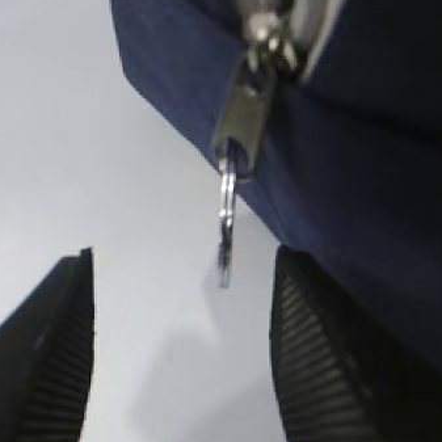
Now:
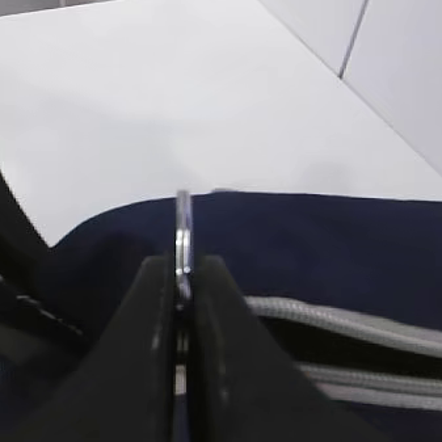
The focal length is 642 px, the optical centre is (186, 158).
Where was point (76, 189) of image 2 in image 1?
out of view
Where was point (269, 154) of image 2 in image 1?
out of view
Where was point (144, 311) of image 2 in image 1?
on the gripper
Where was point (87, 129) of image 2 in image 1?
out of view
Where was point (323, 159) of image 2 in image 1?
out of view
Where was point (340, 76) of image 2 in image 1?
out of view
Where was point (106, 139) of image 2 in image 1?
out of view
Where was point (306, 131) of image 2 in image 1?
out of view
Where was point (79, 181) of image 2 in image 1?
out of view
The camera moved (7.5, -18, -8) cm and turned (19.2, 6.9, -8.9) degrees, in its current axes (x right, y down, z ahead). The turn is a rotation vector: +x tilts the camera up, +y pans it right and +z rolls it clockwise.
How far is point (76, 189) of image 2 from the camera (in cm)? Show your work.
Same point in image 1: out of view, so can't triangulate
Depth by eye: about 52.8 cm
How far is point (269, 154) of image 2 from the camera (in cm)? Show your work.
Same point in image 1: out of view, so can't triangulate
Depth by eye: about 58.6 cm
